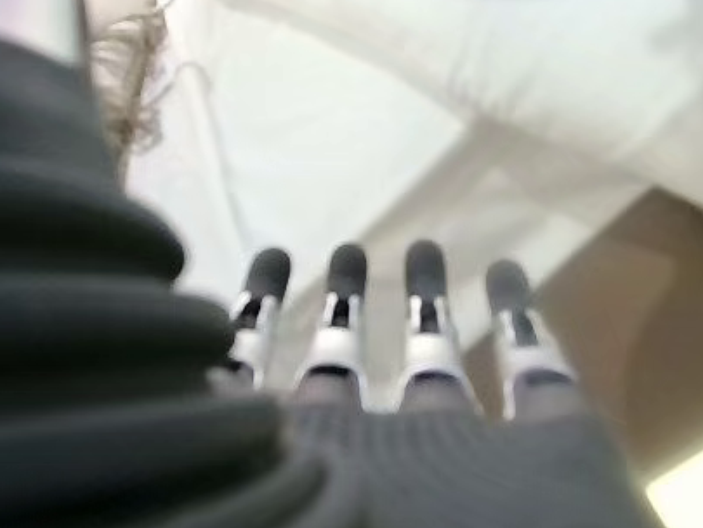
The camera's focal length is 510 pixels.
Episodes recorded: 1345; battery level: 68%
Q1. Work out how far the spot at pixel (604, 369) is from the camera's viewpoint. Reply in plain English.
A1. The range from the camera to the spot at pixel (604, 369) is 16.1 inches.

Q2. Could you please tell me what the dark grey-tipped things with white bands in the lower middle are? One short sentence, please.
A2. They are the fingers of a robotic hand.

Q3. Need the closer of the spot at pixel (157, 204) and the spot at (681, 28) to the camera. Reply in plain English.
A3. Between the spot at pixel (157, 204) and the spot at (681, 28), the lens is nearest to the spot at (681, 28).

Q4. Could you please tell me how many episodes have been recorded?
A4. 1345 episodes

Q5. Compute the norm of the vector from the spot at pixel (604, 369) to the spot at (681, 28). Reply in plain English.
A5. Measured in 3D, the distance from the spot at pixel (604, 369) to the spot at (681, 28) is 10.0 inches.

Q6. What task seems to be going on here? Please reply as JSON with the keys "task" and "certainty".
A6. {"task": "reaching a robotic hand over pale, fabric-like material", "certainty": "low"}

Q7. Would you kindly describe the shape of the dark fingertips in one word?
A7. Rounded

